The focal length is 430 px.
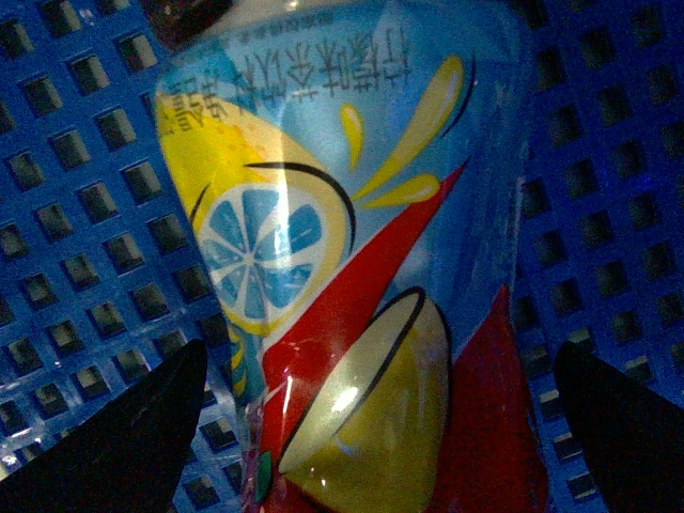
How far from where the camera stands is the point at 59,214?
112 mm

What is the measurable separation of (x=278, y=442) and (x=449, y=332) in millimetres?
31

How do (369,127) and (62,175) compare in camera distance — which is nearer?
(369,127)

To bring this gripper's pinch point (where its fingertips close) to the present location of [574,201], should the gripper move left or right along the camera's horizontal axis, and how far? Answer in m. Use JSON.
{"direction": "right", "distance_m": 0.055}

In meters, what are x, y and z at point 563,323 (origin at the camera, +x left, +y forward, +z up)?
(-0.063, 0.121, -0.018)

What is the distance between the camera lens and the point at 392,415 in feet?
0.202

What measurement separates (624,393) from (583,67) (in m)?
0.080

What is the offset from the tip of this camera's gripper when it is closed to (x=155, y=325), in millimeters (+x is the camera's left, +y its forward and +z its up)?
(60, 18, 5)

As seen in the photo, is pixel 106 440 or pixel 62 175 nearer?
pixel 106 440

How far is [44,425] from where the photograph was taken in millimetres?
122

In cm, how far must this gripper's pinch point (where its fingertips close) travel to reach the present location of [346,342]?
4.2

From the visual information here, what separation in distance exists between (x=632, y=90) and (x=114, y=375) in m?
0.160

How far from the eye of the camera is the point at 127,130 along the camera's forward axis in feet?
0.355

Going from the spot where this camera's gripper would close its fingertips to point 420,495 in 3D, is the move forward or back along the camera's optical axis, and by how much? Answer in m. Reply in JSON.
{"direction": "back", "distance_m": 0.037}

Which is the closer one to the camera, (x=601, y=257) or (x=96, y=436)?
(x=96, y=436)

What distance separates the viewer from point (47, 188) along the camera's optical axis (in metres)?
0.110

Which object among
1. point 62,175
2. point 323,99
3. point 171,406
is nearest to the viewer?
point 323,99

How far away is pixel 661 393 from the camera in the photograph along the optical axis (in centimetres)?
12.5

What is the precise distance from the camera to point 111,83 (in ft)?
0.348

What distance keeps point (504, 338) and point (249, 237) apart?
0.044 metres

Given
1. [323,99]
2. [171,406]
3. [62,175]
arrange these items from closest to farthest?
[323,99] < [171,406] < [62,175]

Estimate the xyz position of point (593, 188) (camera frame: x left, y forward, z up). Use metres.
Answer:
(-0.068, 0.114, 0.020)

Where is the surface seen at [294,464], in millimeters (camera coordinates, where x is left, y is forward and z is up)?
(7, 65, -31)

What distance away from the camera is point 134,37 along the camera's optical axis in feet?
0.343

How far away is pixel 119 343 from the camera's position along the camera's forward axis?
0.389ft

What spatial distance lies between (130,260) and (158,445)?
5.5 cm

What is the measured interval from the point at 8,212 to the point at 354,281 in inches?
4.14
